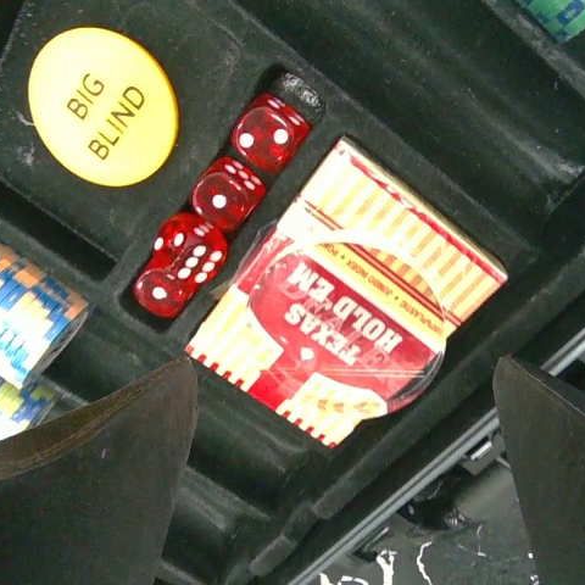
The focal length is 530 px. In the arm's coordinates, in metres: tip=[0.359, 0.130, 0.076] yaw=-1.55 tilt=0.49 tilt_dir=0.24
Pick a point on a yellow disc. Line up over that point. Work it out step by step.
Yellow disc: pixel (100, 92)
Spot straight below the gripper: (354, 332)
Error right in the picture ≈ -0.084 m
Error up in the picture ≈ 0.071 m
Picture right, in the arm's axes = (cos(yaw), sin(yaw)) = (cos(-1.55), sin(-1.55)) = (0.021, -1.000)
Picture up, in the arm's axes = (-sin(yaw), cos(yaw)) = (1.000, 0.021)
Move = error right × picture right + error up × picture up = -0.084 × (0.021, -1.000) + 0.071 × (1.000, 0.021) = (0.069, 0.085) m
Target = tip + move = (0.359, 0.130) + (0.069, 0.085) = (0.428, 0.215) m
Length of the move = √(0.069² + 0.085²) = 0.109 m
Lined up already (within 0.02 m)? 0.109 ≥ 0.02, so no
